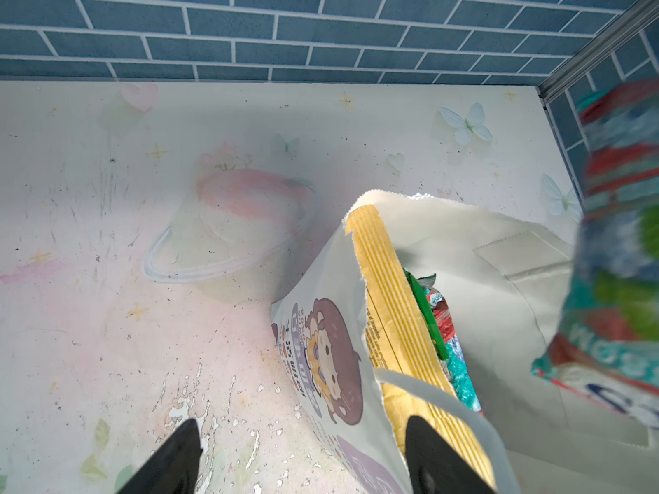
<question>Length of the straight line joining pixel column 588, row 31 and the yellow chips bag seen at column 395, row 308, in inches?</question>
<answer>30.4</answer>
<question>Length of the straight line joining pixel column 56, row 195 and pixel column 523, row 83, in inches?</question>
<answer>36.4</answer>
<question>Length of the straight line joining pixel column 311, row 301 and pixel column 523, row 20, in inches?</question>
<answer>25.1</answer>
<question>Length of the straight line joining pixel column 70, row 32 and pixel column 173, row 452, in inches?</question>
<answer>21.3</answer>
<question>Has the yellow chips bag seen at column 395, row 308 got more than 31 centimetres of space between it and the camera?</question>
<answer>no</answer>
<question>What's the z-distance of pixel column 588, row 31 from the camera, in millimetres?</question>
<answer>619</answer>
